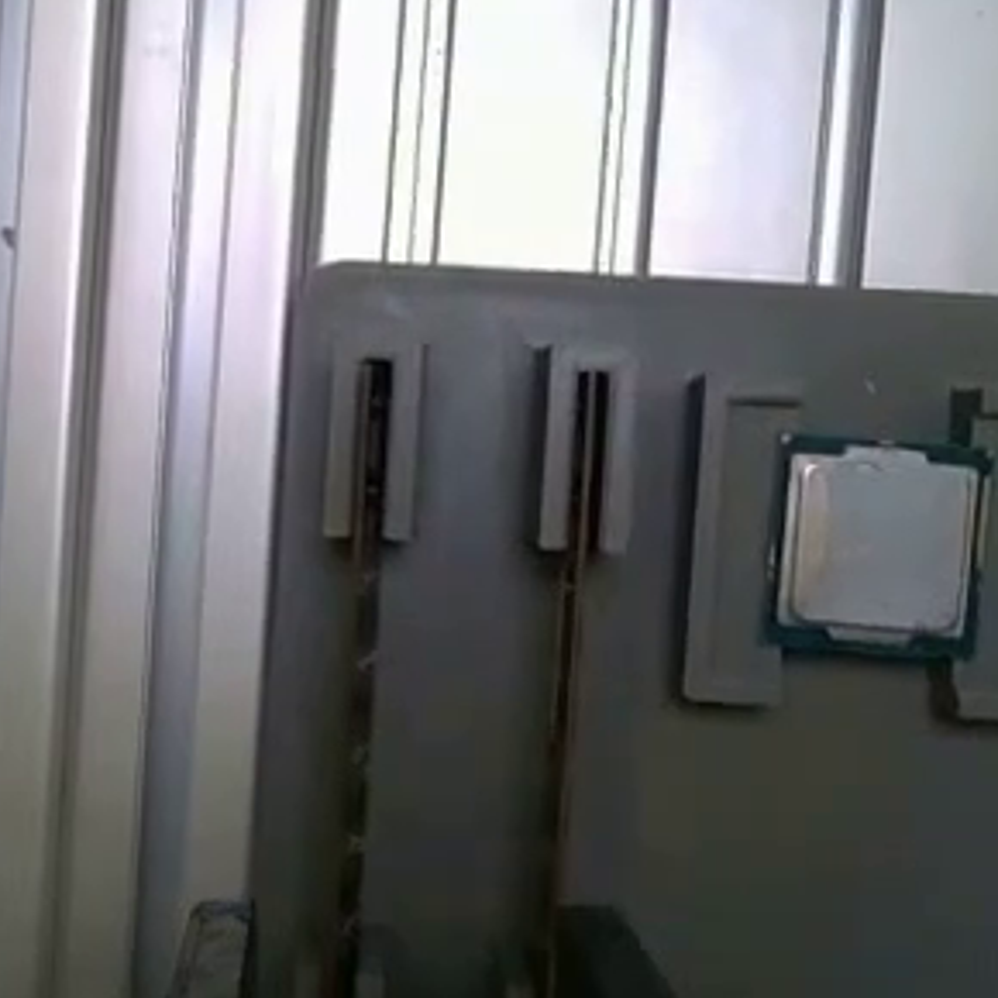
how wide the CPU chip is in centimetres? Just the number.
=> 3.4
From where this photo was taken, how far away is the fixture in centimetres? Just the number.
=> 24.4
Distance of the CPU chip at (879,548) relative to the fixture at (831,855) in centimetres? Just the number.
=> 5.7
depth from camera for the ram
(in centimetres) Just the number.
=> 23.4
